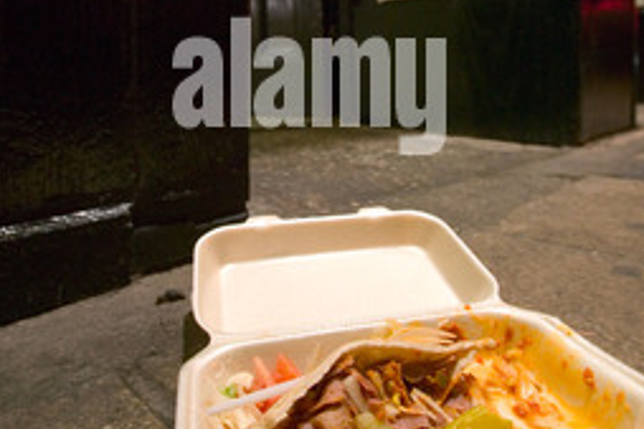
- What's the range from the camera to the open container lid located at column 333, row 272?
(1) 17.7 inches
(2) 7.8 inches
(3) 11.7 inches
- 1
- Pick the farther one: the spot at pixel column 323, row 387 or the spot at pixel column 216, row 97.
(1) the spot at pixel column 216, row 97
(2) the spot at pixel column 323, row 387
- 1
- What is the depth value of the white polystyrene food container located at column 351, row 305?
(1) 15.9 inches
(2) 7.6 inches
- 1
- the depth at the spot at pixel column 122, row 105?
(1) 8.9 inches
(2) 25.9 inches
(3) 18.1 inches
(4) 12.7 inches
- 3
